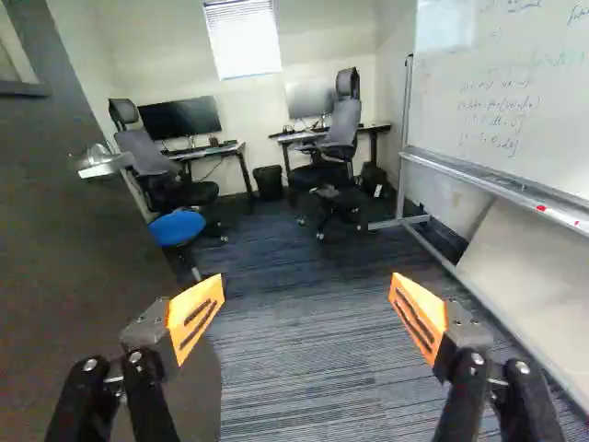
What's the camera's distance to the metal stand seen at x=404, y=139?
1: 6.95 m
2: 1.53 m
3: 3.26 m
4: 0.72 m
Answer:
2: 1.53 m
What's the camera's distance to the point at x=534, y=319?
1: 1.31 m
2: 0.90 m
3: 1.91 m
Answer:
2: 0.90 m
What's the camera's distance to the dark door seen at x=64, y=239?
1: 0.55 m
2: 0.39 m
3: 1.08 m
4: 0.77 m
Answer:
2: 0.39 m
What's the camera's distance to the blue stool seat seen at x=177, y=228?
1: 1.16 m
2: 2.05 m
Answer:
1: 1.16 m
What's the camera's distance to the point at x=244, y=123?
1: 5.71 m
2: 2.67 m
3: 1.25 m
Answer:
2: 2.67 m
